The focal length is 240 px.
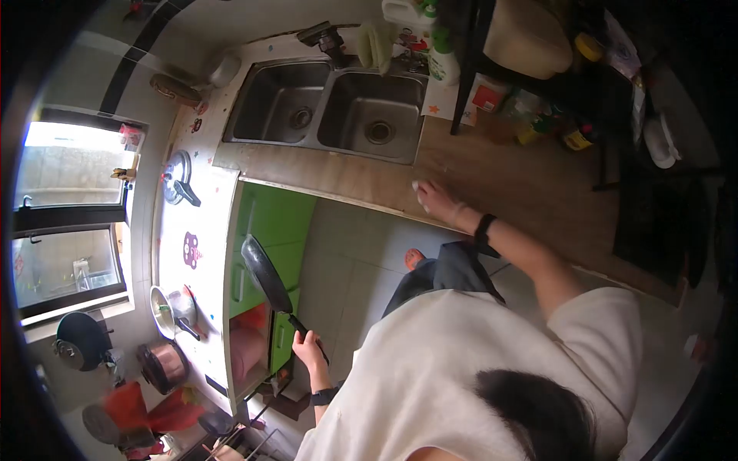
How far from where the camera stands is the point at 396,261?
135.6 centimetres

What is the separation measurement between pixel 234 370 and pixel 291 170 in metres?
0.988

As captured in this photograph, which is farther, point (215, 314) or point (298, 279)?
point (298, 279)

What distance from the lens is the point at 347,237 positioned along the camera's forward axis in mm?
1356

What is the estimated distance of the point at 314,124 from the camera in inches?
25.78

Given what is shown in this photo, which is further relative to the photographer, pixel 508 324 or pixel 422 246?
pixel 422 246

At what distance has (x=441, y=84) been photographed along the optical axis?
0.543 m

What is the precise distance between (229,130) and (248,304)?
73.2cm

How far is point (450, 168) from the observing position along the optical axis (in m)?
0.534

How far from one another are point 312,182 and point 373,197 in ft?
0.593

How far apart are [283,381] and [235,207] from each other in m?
1.454

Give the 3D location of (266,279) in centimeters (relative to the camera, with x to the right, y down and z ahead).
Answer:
(-22.7, 8.0, 45.8)

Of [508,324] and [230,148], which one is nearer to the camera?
[508,324]

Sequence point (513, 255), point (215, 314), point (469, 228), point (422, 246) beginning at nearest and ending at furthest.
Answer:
point (513, 255) < point (469, 228) < point (215, 314) < point (422, 246)

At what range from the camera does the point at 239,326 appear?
0.884 m

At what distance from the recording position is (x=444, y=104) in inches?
21.65

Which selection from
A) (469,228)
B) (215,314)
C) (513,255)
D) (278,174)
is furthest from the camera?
(215,314)

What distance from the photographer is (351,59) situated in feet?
2.025

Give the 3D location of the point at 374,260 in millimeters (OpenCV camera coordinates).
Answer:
(1, 111, 1378)

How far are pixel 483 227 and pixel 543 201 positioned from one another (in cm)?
20.4

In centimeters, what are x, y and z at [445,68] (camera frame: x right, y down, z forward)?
(18.5, -44.3, 46.9)

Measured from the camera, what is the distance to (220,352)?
0.766 metres

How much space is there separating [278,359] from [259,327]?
0.305 metres
